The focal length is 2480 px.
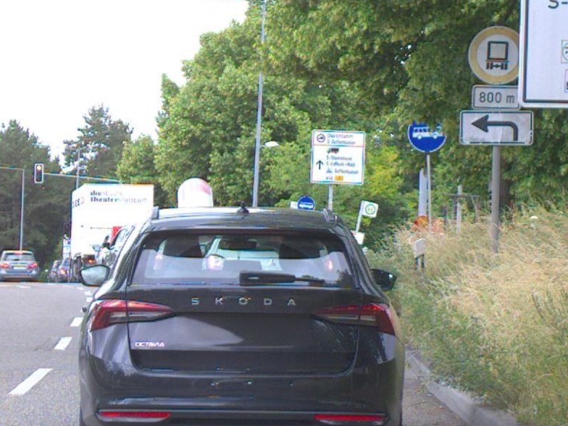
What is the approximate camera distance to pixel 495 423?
54.5ft

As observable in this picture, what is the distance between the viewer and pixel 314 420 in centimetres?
1220

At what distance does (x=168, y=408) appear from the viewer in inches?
485

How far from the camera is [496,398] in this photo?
1694 centimetres

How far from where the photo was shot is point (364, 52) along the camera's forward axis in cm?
3976

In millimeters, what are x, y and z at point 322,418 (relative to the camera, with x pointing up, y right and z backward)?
(-1007, 190, -12264)

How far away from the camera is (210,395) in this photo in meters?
12.2

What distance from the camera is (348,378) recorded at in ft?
40.4

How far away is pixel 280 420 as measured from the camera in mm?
12153

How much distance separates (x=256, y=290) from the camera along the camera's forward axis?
12.4 metres
